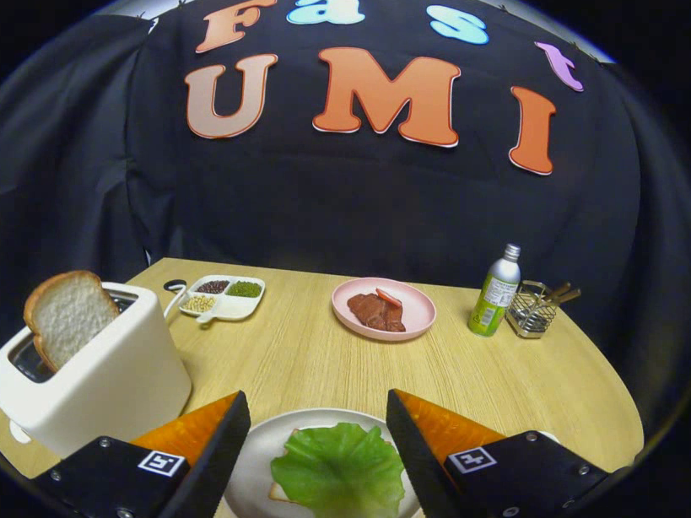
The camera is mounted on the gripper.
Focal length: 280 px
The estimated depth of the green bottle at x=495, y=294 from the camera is 46 centimetres.
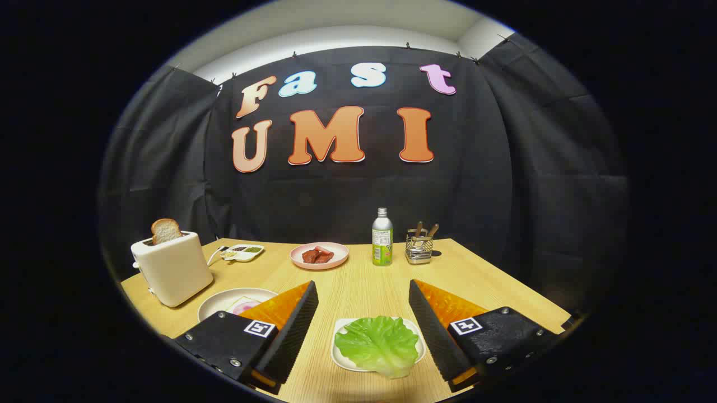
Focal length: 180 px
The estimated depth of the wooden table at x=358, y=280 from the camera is 47 centimetres.
